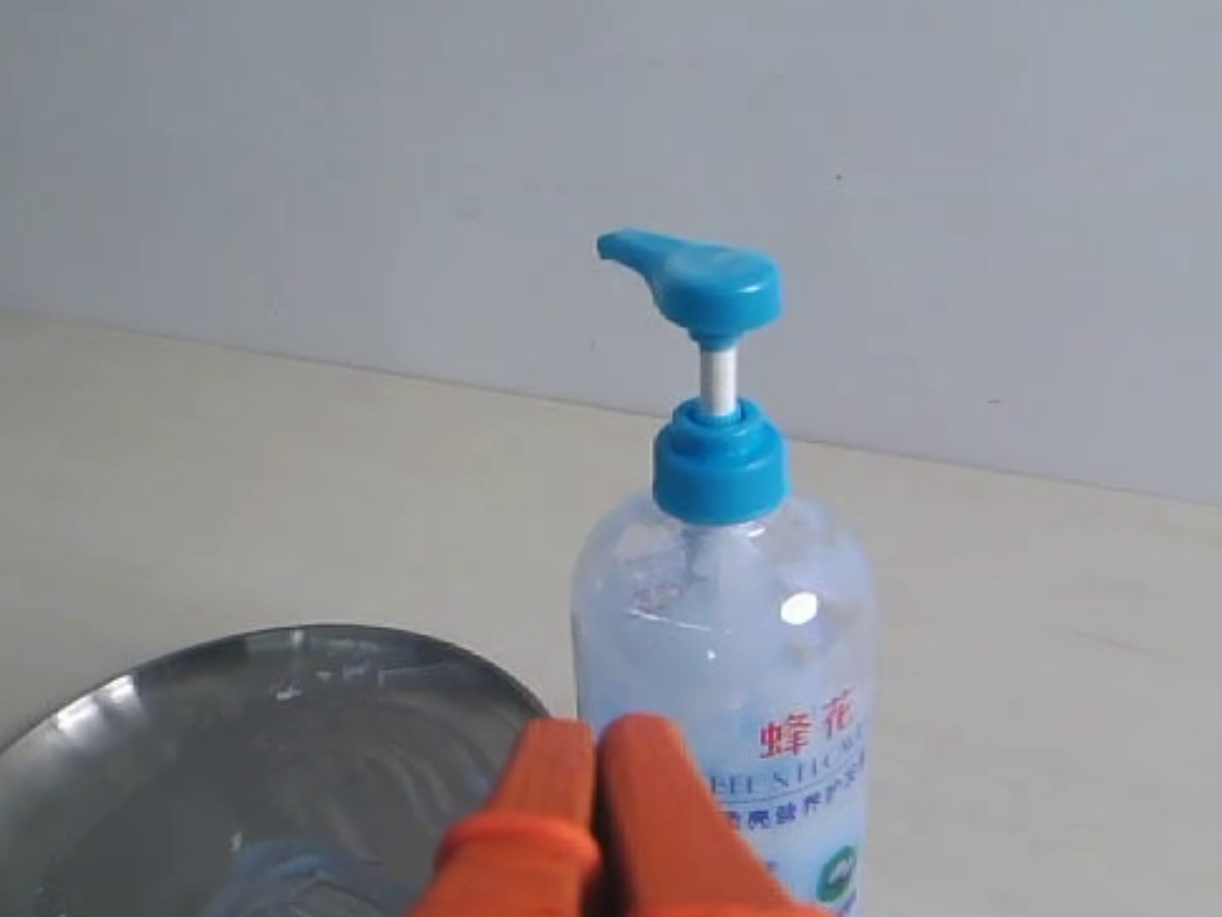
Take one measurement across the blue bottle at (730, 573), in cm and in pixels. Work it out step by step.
Physical size ≈ 8.4 cm
Edges: (579, 563), (871, 583)
Size in the image = √((871 − 579)² + (583 − 563)²) = 293 px
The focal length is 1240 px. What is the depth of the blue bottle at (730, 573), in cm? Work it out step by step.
Depth = focal length × physical size ÷ size in the image = 1240 × 8.4 ÷ 293 = 35.5 cm
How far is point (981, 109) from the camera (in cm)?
62.2
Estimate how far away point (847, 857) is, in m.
0.382
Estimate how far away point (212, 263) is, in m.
0.893
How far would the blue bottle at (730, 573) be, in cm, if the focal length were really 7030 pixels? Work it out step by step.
Depth = focal length × physical size ÷ size in the image = 7030 × 8.4 ÷ 293 = 201.5 cm
